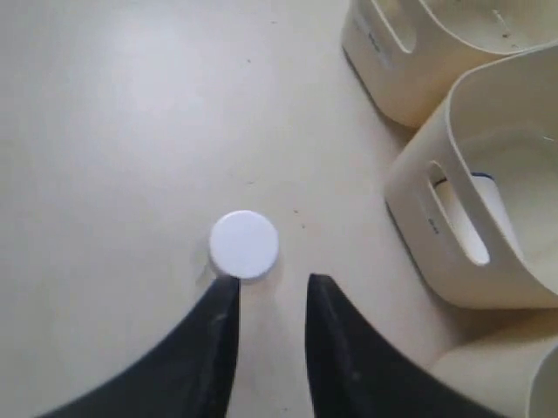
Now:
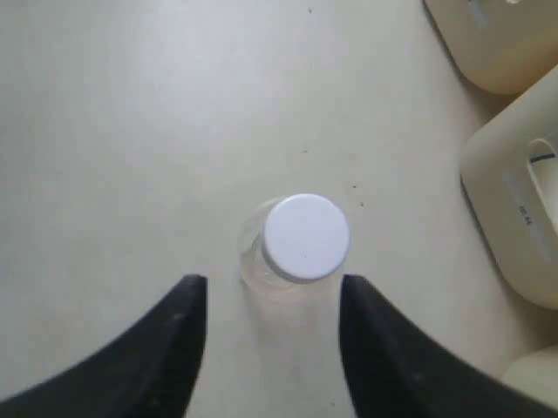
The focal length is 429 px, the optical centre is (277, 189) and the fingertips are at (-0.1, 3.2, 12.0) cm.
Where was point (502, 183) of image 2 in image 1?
[414, 201]
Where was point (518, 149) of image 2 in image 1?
[421, 171]
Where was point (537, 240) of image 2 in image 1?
[445, 246]
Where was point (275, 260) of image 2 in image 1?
[219, 266]
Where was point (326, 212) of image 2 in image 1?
[259, 225]
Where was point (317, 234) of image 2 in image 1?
[253, 243]
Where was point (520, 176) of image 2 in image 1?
[426, 194]
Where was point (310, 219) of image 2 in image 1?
[246, 231]
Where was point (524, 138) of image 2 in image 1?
[423, 161]
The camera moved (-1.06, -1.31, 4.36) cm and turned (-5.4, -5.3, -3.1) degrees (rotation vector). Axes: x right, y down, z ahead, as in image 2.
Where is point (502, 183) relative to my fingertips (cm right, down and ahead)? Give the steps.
Match in image 1: (414, 201)
Lens distortion: small
With the camera's turn undone = (414, 201) rotated by (5.4, 5.3, 3.1) degrees = (460, 169)
Parallax in x = 460 - 502 = -42 px
Pixels from centre = 460 - 277 = 183 px
Depth = (focal length * move right - pixels from centre * move ahead) / parallax = (429 * (-1.06) - 183 * 4.36) / (-42) = (-454.74 - 797.88) / (-42) = -1252.62 / (-42) = 29.8 cm
Right of the camera = (x - centre x) * depth / focal length = (502 - 277) * 29.8 / 429 = 15.6 cm
Down from the camera = (y - centre y) * depth / focal length = (183 - 189) * 29.8 / 429 = -0.4 cm
Offset = (right, down, depth) - fingertips = (15.6, -0.4, 29.8) - (-0.1, 3.2, 12.0) = (15.7, -3.6, 17.8) cm
Would the fingertips close on that exact spot? no
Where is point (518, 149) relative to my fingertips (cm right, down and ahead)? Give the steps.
Match in image 1: (421, 171)
Lens distortion: small
With the camera's turn undone = (421, 171) rotated by (5.4, 5.3, 3.1) degrees = (470, 138)
Parallax in x = 470 - 518 = -48 px
Pixels from centre = 470 - 277 = 193 px
Depth = (focal length * move right - pixels from centre * move ahead) / parallax = (429 * (-1.06) - 193 * 4.36) / (-48) = (-454.74 - 841.48) / (-48) = -1296.22 / (-48) = 27.0 cm
Right of the camera ≈ 14.9 cm
Down from the camera ≈ -2.5 cm
Offset = (right, down, depth) - fingertips = (14.9, -2.5, 27.0) - (-0.1, 3.2, 12.0) = (15.0, -5.7, 15.0) cm
Would the fingertips close on that exact spot? no
